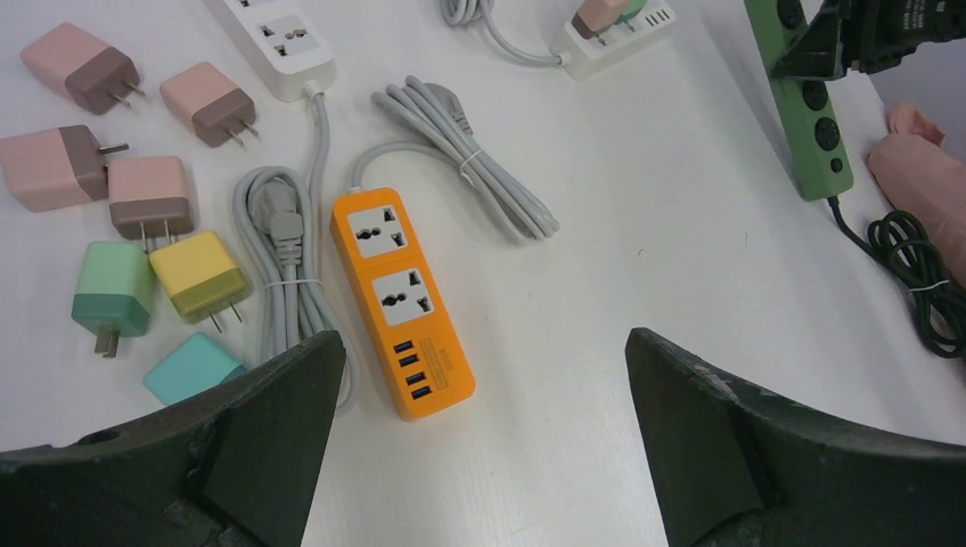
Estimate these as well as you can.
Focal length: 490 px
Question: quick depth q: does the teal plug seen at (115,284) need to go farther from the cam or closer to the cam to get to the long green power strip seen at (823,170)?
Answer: Farther

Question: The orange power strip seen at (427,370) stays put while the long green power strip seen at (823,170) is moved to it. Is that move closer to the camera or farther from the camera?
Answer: Closer

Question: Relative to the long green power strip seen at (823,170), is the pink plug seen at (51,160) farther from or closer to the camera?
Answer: Closer

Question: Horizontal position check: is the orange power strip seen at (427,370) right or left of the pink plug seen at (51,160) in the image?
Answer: Right

